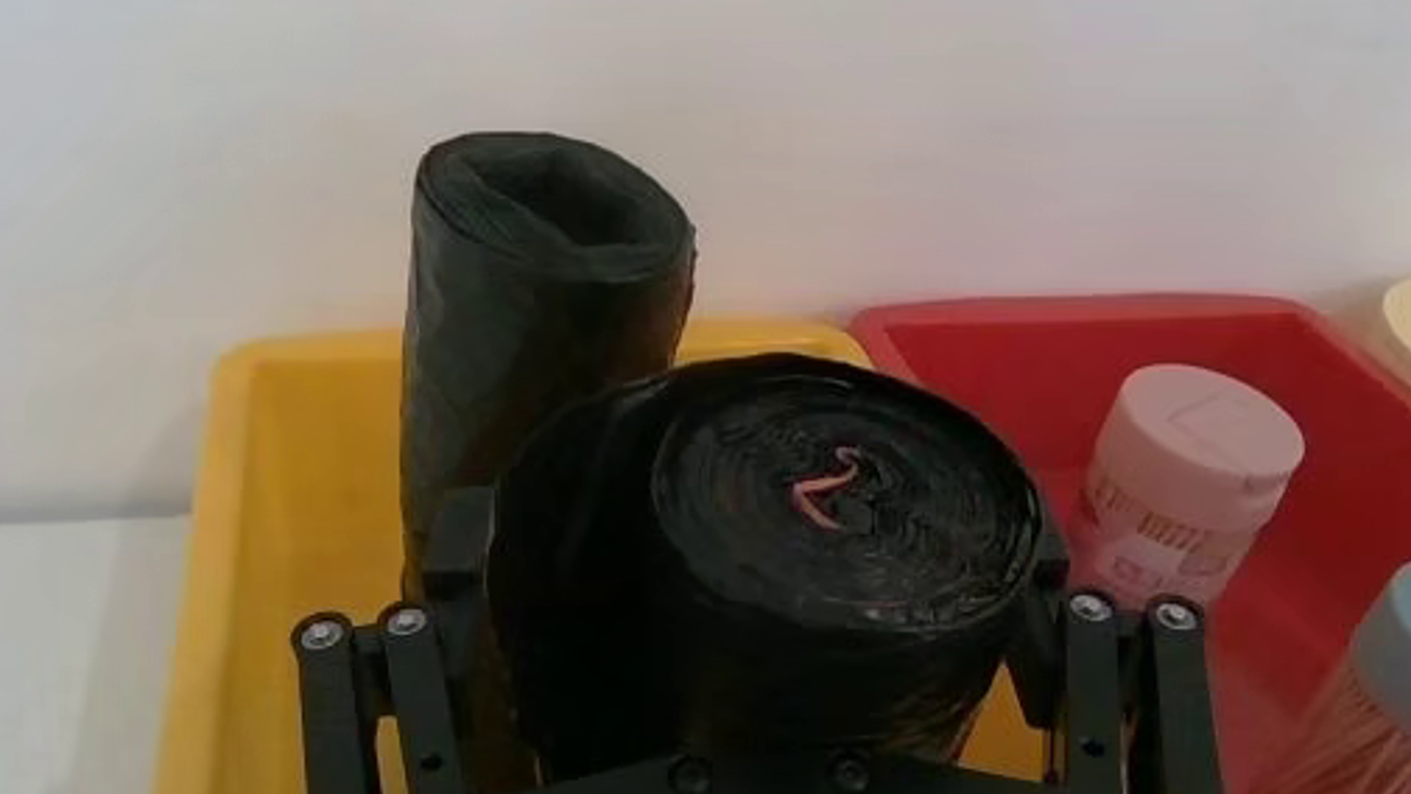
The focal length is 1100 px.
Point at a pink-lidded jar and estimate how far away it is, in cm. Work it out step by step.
Location: (1194, 462)
Endpoints: (1097, 453), (1262, 529)
Apparent span = √((1262 - 1097)² + (529 - 453)²) = 182 px
Physical span ≈ 5.1 cm
Depth = focal length × physical span / apparent span = 1100 × 5.1 / 182 = 30.8 cm
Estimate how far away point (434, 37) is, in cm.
28.9
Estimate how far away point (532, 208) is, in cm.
20.0
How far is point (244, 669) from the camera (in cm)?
23.0
